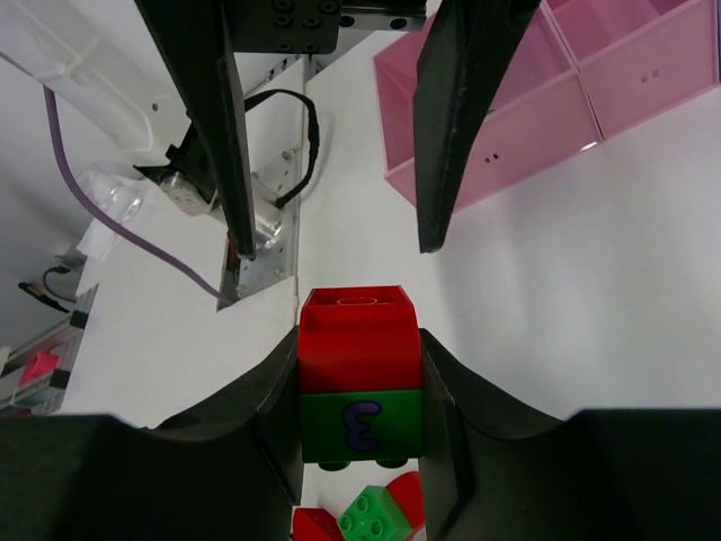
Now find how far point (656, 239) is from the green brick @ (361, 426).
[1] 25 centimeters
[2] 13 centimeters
1
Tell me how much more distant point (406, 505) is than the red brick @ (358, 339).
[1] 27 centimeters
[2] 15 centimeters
2
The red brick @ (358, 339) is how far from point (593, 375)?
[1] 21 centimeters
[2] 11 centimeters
1
